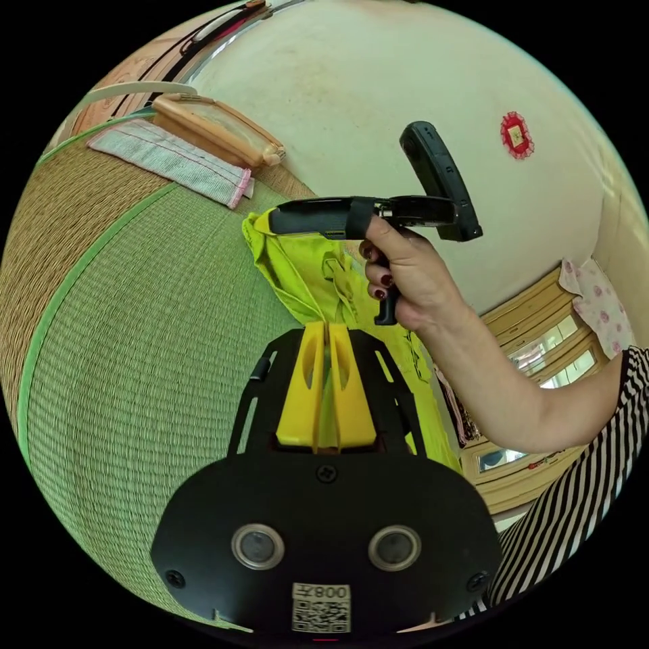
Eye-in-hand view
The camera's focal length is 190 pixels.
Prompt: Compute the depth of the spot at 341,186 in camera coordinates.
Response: Close to 0.645 meters.

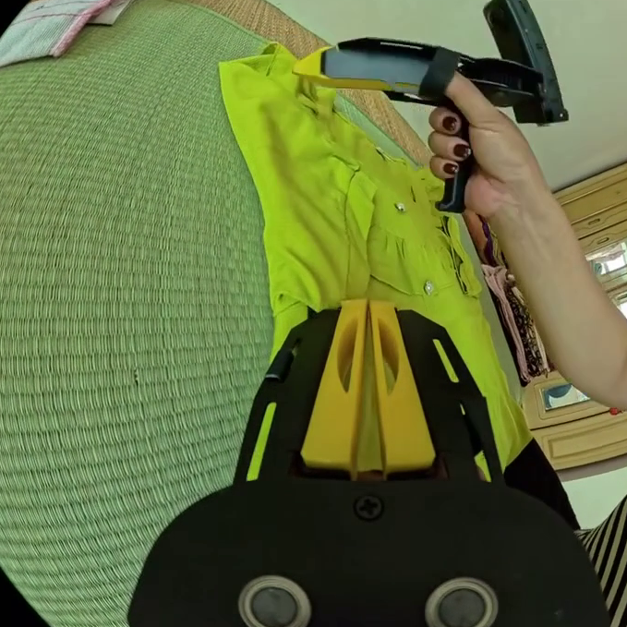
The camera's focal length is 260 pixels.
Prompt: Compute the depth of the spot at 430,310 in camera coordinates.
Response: Close to 0.323 meters.

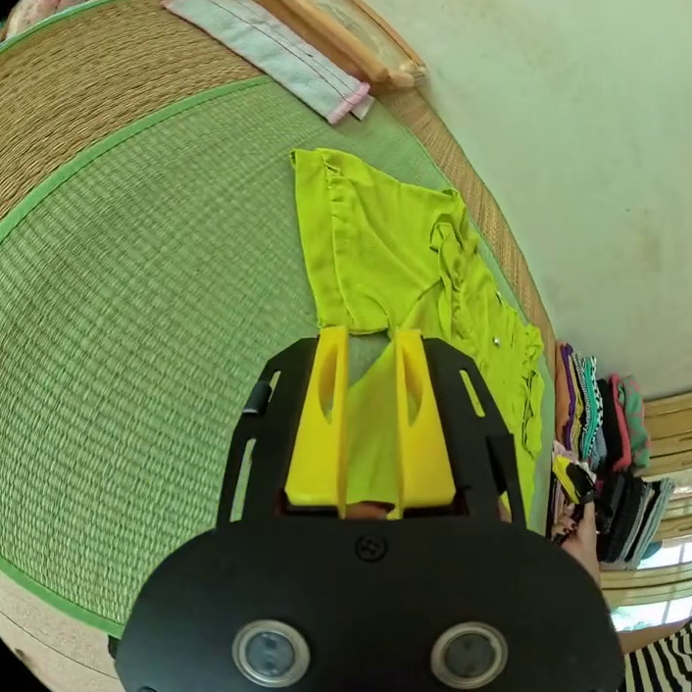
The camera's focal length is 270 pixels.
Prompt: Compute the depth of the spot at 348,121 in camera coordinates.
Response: Close to 0.313 meters.

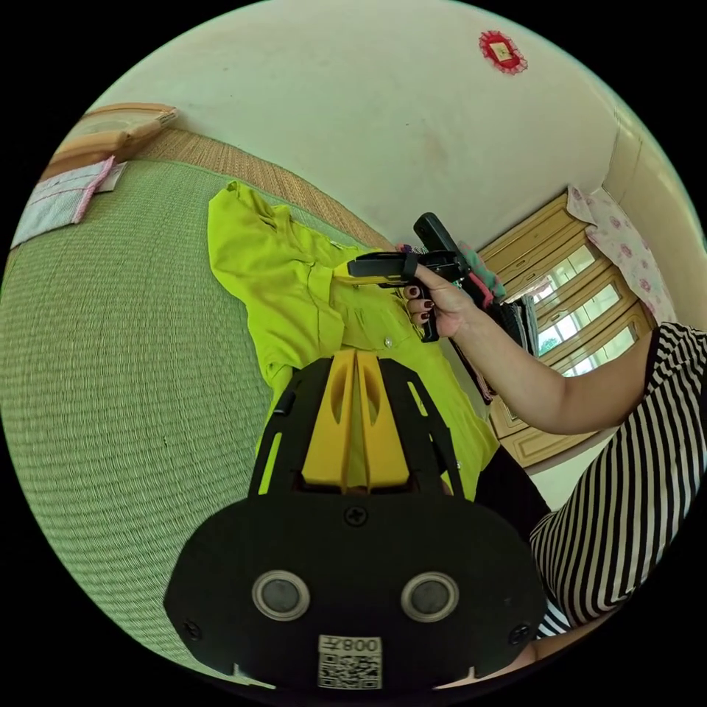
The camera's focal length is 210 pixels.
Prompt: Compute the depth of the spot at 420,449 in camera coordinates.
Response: Close to 0.070 meters.

